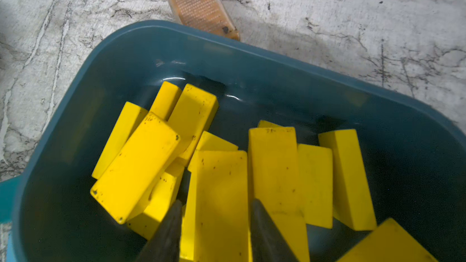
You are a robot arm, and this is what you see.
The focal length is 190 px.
Q1. does the gripper need to shift right to line up with the teal bin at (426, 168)
True or false?
A1. True

Q2. What distance lies between the yellow bar at (132, 113) and the tips of the gripper, in centimeters?
A2. 10.2 centimeters from the fingertips.

Q3. What advance is still needed to bring the fingertips level with the teal bin, in centimeters?
A3. About 2.3 centimeters, forward only.

